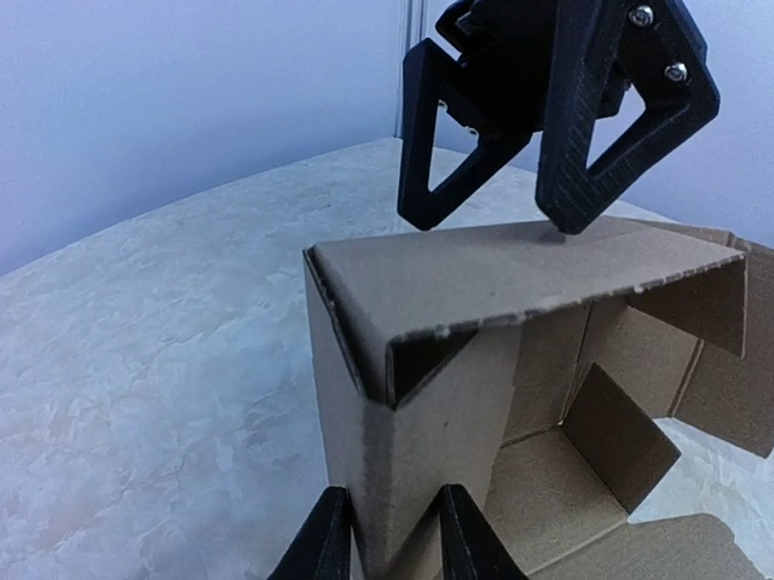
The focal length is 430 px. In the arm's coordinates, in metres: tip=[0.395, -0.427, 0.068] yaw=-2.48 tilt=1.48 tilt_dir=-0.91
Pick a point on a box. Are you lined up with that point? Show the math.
Box: pixel (530, 383)
Spot straight below the gripper: (393, 501)
Gap right in the picture ≈ 0.055 m
Gap up in the picture ≈ 0.062 m
Picture right, in the arm's axes = (cos(yaw), sin(yaw)) = (cos(-2.48), sin(-2.48)) = (-0.789, -0.614)
Picture up, in the arm's axes = (-sin(yaw), cos(yaw)) = (0.614, -0.789)
Move = gap right × picture right + gap up × picture up = 0.055 × (-0.789, -0.614) + 0.062 × (0.614, -0.789) = (-0.005, -0.083) m
New position = tip + move = (0.395, -0.427) + (-0.005, -0.083) = (0.390, -0.510) m
Distance to move = √((-0.005)² + (-0.083)²) = 0.083 m
Lined up (within 0.02 m)? 0.083 ≥ 0.02, so no
